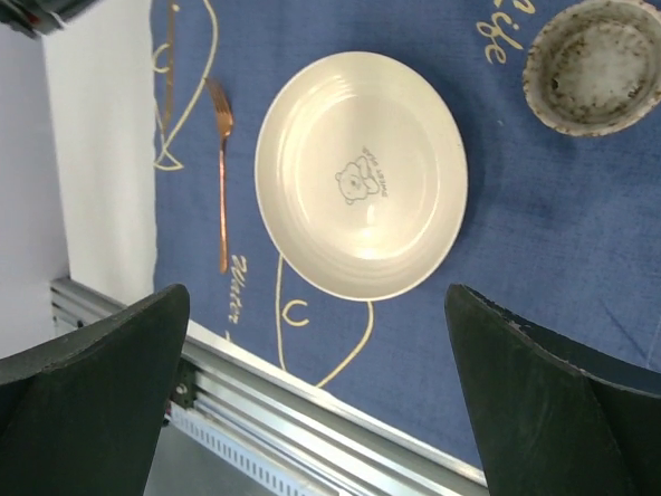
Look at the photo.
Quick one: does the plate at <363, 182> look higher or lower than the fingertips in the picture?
Higher
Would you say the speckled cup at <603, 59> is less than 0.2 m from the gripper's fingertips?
No
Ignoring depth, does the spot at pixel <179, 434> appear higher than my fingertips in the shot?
No
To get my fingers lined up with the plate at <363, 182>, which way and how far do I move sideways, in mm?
Right 35 mm
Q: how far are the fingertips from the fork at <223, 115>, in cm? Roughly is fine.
Approx. 35 cm
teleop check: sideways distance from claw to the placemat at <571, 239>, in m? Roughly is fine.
Right 0.16 m
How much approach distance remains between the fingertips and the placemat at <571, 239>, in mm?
Approx. 99 mm
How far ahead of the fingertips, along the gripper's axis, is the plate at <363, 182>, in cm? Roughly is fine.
Approx. 19 cm
